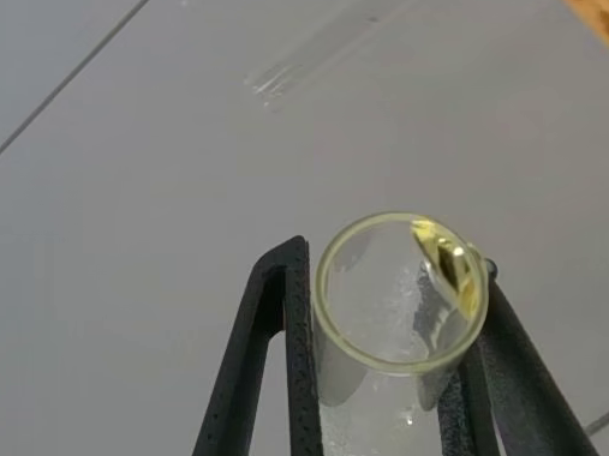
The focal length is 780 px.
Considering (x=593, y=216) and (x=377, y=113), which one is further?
(x=377, y=113)

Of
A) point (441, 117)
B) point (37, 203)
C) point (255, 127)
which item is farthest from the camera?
point (37, 203)

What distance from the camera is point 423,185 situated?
464mm

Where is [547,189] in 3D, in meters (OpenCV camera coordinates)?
(0.137, -0.022, 0.441)

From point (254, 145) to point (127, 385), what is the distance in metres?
0.18

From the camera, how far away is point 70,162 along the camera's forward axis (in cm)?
54.1

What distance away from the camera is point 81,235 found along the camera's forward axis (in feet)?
1.74

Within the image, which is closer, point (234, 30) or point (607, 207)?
point (607, 207)

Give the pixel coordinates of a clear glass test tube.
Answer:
(387,435)

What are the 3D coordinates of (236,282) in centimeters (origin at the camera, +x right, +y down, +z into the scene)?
(-4.3, 3.5, 49.2)

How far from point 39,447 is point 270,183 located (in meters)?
0.24

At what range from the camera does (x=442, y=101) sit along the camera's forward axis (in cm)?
46.7

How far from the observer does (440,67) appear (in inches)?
18.50

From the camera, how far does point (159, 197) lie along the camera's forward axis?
0.52 m

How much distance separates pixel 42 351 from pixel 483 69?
0.34m

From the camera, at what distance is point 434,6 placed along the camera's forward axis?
47.6cm

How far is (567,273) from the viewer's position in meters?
0.43

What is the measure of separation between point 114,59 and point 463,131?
242 mm
